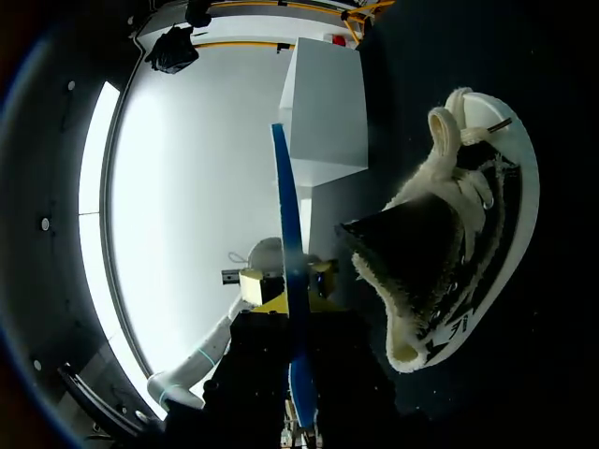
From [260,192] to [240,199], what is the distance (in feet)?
0.557

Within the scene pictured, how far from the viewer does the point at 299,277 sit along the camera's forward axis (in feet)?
0.300

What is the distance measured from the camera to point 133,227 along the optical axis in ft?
4.231

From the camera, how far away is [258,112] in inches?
53.75

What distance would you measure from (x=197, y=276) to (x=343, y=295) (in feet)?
4.846

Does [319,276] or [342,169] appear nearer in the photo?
[319,276]

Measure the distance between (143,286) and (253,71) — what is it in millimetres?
2178

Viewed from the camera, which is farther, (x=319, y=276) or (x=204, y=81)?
(x=204, y=81)

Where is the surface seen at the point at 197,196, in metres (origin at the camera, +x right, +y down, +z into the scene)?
(-0.819, -0.200, 1.395)

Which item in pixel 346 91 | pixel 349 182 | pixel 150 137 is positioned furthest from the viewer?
pixel 150 137

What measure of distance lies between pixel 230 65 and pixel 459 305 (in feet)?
6.374

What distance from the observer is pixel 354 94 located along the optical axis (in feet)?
1.008

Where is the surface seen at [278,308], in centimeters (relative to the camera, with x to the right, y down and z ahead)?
(-1.2, 4.5, 9.6)

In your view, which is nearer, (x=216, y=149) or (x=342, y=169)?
(x=342, y=169)

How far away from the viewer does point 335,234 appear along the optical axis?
1.553ft

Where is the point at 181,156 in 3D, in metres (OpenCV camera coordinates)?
(-0.964, -0.528, 1.314)

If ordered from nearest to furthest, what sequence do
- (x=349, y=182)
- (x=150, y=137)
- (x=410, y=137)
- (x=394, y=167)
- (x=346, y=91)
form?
(x=410, y=137)
(x=394, y=167)
(x=346, y=91)
(x=349, y=182)
(x=150, y=137)

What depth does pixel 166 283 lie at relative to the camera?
141.5 centimetres

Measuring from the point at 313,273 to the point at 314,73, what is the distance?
33.9 cm

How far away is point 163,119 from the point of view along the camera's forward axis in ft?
4.004

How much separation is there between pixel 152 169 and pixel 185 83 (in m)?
0.818

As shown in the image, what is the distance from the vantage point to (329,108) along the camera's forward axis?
300 mm

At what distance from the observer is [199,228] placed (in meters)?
1.435
